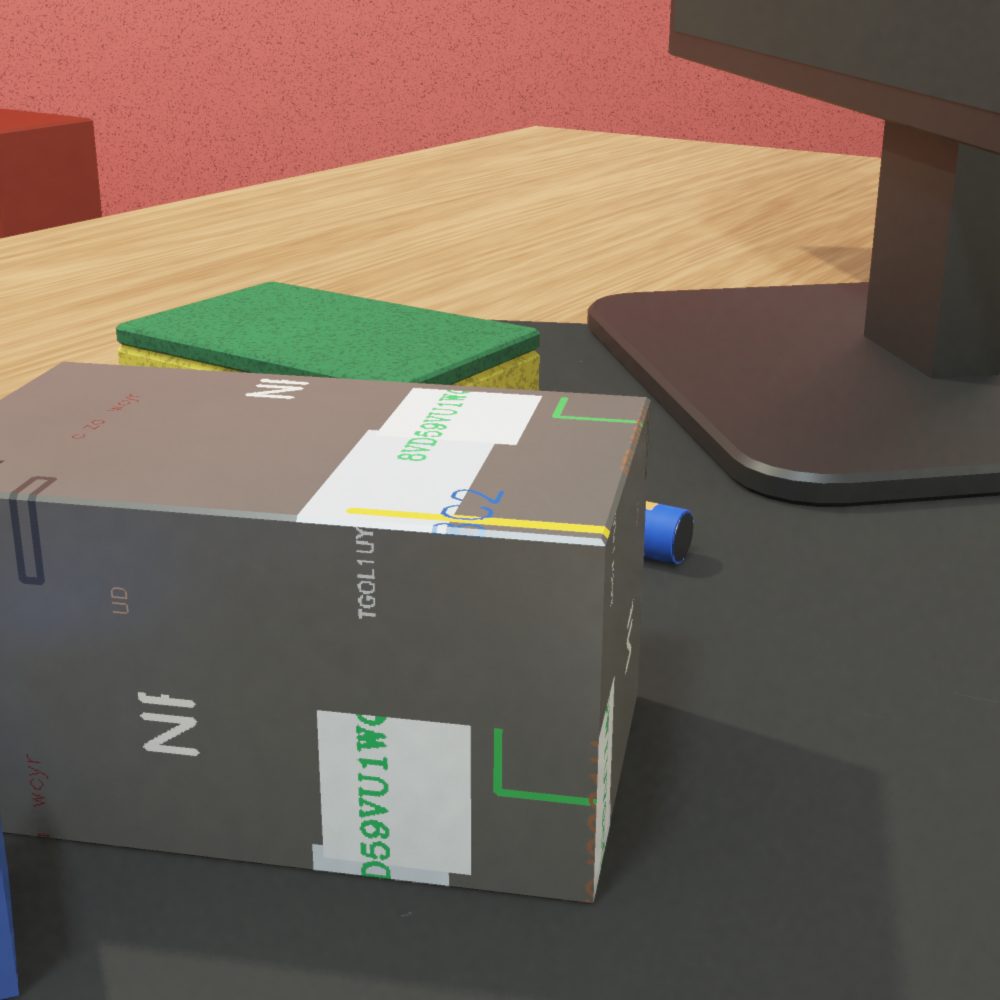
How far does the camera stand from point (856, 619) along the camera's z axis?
35.4 cm

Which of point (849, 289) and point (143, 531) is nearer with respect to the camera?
point (143, 531)

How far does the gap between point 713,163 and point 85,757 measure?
81.5 cm

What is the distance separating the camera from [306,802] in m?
0.255

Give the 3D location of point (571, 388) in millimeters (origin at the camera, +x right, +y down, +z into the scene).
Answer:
(25, -39, 524)

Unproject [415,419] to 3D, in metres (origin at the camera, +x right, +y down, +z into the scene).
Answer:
(-0.016, -0.015, 0.280)

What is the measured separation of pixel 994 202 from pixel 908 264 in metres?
0.039

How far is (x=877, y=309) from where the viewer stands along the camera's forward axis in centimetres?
54.0

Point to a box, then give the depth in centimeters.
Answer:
(321,621), 24.1 centimeters

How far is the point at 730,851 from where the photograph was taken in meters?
0.267

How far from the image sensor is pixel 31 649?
25.4cm

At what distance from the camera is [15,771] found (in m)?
0.264

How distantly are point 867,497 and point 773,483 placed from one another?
2.6cm

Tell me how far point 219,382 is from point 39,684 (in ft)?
0.247

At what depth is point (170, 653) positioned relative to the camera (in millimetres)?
249

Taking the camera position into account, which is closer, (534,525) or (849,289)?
(534,525)

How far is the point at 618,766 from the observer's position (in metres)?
0.283

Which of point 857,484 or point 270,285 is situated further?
point 270,285
